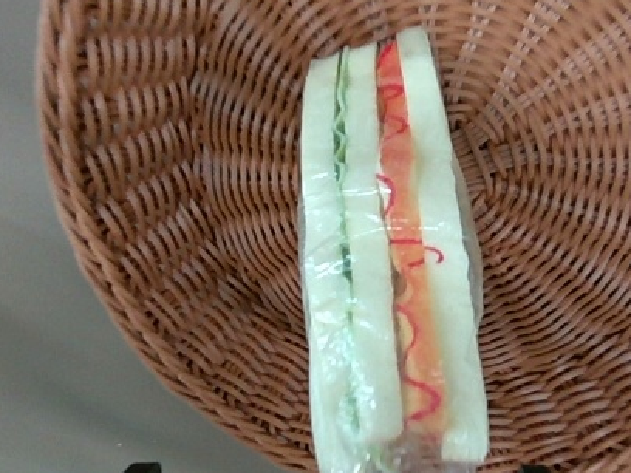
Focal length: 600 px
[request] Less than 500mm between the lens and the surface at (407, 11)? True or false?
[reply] true
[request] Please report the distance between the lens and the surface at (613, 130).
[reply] Maybe 226mm.
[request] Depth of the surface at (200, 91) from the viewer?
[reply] About 266mm.
